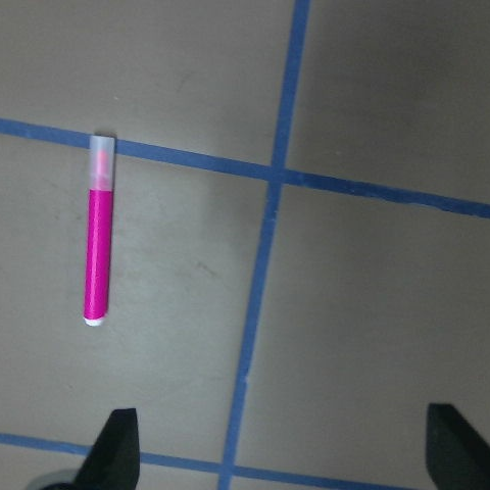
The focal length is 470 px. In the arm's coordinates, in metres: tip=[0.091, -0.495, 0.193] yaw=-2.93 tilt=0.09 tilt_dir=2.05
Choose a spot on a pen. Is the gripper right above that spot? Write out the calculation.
Pen: pixel (102, 145)
Spot straight below the gripper: (255, 273)
Error right in the image ≈ -0.101 m
Error up in the image ≈ 0.094 m
Image right, in the arm's axes = (cos(yaw), sin(yaw)) = (cos(-2.93), sin(-2.93)) = (-0.978, -0.210)
Image up, in the arm's axes = (-sin(yaw), cos(yaw)) = (0.210, -0.978)
Move = error right × image right + error up × image up = -0.101 × (-0.978, -0.210) + 0.094 × (0.210, -0.978) = (0.119, -0.071) m
New position = tip + move = (0.091, -0.495) + (0.119, -0.071) = (0.210, -0.566) m
Distance to move = √(0.119² + (-0.071)²) = 0.139 m
Lined up (within 0.02 m)? 0.139 ≥ 0.02, so no
